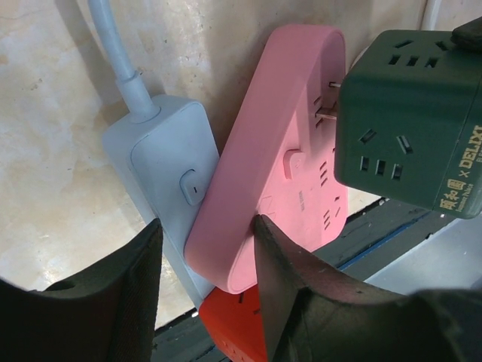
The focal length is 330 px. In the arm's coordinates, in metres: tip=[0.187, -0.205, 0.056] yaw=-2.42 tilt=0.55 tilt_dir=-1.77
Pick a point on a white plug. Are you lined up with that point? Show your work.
White plug: at (159, 145)
Spot straight below the gripper: (200, 211)
Error right in the picture ~ -0.018 m
Error up in the picture ~ 0.037 m
Picture right, in the arm's axes = (cos(yaw), sin(yaw)) = (cos(-2.42), sin(-2.42)) = (-0.751, -0.661)
Picture up, in the arm's axes = (-sin(yaw), cos(yaw)) = (0.661, -0.751)
Move = error right * picture right + error up * picture up = -0.018 * (-0.751, -0.661) + 0.037 * (0.661, -0.751) = (0.038, -0.016) m
Goal = tip + move = (0.187, -0.205) + (0.038, -0.016) = (0.225, -0.221) m
Distance to move = sqrt(0.038**2 + (-0.016)**2) = 0.041 m
Lined up (within 0.02 m)? 0.041 >= 0.02, so no
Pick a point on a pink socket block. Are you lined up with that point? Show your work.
Pink socket block: at (274, 181)
Spot straight below the gripper: (200, 211)
Error right in the picture ~ 0.031 m
Error up in the picture ~ 0.017 m
Picture right, in the arm's axes = (cos(yaw), sin(yaw)) = (cos(-2.42), sin(-2.42)) = (-0.751, -0.661)
Picture up, in the arm's axes = (-sin(yaw), cos(yaw)) = (0.661, -0.751)
Move = error right * picture right + error up * picture up = 0.031 * (-0.751, -0.661) + 0.017 * (0.661, -0.751) = (-0.012, -0.033) m
Goal = tip + move = (0.187, -0.205) + (-0.012, -0.033) = (0.175, -0.238) m
Distance to move = sqrt((-0.012)**2 + (-0.033)**2) = 0.035 m
Lined up (within 0.02 m)? 0.035 >= 0.02, so no
